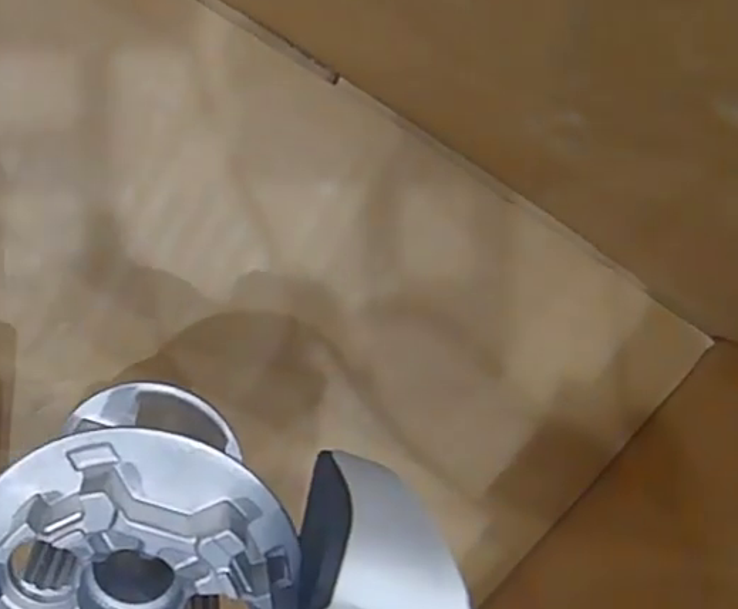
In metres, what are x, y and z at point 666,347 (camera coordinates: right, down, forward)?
(0.075, 0.013, 0.205)

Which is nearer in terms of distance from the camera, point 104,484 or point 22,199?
point 104,484

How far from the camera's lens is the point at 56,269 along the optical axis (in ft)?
0.532

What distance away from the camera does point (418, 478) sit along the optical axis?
19.9 centimetres

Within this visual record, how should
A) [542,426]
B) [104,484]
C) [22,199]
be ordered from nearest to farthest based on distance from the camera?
[104,484] → [22,199] → [542,426]

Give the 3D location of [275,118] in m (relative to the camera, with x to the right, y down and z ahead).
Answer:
(-0.022, -0.041, 0.167)

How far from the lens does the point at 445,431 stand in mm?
197

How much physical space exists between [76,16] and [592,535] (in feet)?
0.597

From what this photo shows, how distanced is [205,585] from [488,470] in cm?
11.8

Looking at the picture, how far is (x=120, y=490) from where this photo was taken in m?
0.098

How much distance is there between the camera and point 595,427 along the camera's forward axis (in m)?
0.207

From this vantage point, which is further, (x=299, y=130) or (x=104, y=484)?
(x=299, y=130)

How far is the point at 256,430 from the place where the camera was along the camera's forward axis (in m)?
0.183

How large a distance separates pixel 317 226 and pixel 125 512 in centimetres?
9.6

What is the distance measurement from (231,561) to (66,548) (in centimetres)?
2.6

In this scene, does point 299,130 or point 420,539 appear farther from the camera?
point 299,130

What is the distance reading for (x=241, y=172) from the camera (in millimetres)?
169

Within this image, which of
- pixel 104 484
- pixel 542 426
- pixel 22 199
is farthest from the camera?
pixel 542 426

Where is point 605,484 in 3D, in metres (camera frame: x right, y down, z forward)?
(0.064, 0.051, 0.207)

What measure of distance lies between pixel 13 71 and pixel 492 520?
172 mm

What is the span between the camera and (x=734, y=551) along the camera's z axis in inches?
6.50

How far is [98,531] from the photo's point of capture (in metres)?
0.096

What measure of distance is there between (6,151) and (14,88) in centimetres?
1.4
